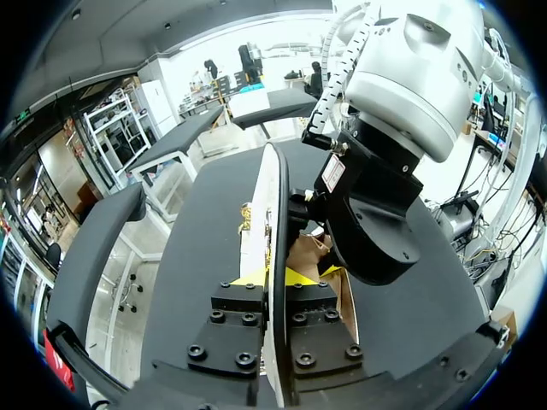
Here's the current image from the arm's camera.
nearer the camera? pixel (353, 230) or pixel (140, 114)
Pixel (353, 230), it seems.

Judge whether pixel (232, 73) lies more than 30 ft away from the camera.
no

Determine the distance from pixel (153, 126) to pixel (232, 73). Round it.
About 8 ft, straight-line.

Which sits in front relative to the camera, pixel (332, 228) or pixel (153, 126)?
Closer: pixel (332, 228)

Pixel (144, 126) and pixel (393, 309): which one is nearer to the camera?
Pixel (393, 309), I think.

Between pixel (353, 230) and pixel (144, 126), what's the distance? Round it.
About 15 ft, straight-line.

